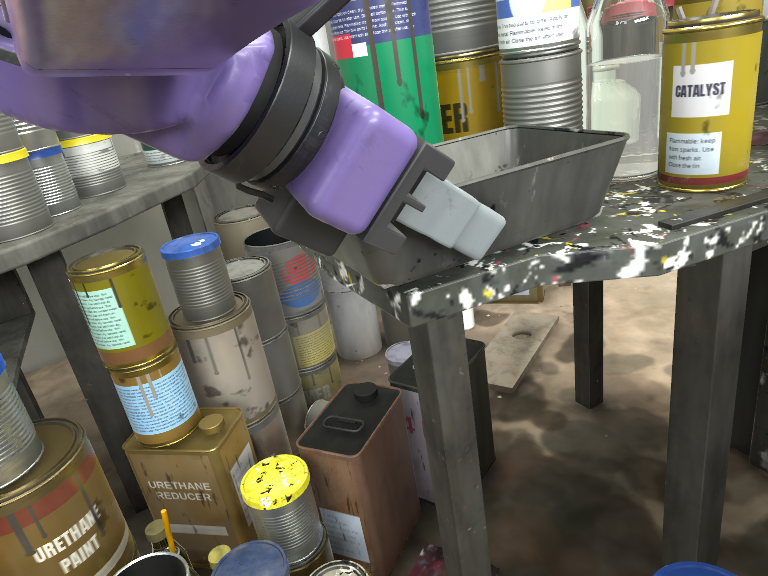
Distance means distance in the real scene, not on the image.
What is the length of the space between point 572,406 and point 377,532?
54.4 centimetres

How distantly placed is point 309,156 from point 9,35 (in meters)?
0.102

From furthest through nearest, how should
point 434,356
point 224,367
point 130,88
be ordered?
point 224,367, point 434,356, point 130,88

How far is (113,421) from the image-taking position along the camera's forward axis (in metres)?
1.024

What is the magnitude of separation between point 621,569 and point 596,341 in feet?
1.381

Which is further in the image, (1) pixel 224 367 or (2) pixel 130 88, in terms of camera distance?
(1) pixel 224 367

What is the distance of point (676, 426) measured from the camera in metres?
0.553

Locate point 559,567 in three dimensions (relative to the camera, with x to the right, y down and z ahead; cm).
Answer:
(26.2, 41.7, 85.2)

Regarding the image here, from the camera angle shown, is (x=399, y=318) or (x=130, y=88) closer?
(x=130, y=88)

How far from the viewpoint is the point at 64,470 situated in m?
0.639

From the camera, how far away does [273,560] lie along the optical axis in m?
0.698

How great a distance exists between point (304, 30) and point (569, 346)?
4.250 ft

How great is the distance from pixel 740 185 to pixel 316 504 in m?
0.692

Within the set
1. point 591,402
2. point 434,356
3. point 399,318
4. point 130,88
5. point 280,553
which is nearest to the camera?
point 130,88

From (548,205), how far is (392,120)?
0.539 ft

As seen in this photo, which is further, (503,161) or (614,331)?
(614,331)

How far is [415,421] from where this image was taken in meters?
0.931

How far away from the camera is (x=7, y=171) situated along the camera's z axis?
0.764 m

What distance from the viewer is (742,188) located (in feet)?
1.330

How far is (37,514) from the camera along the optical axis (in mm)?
619

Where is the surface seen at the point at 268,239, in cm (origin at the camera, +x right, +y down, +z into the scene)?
(-25.2, -10.6, 124.5)

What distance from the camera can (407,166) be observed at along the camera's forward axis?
9.17 inches

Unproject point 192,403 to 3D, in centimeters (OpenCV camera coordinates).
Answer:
(-29.5, 17.8, 88.0)
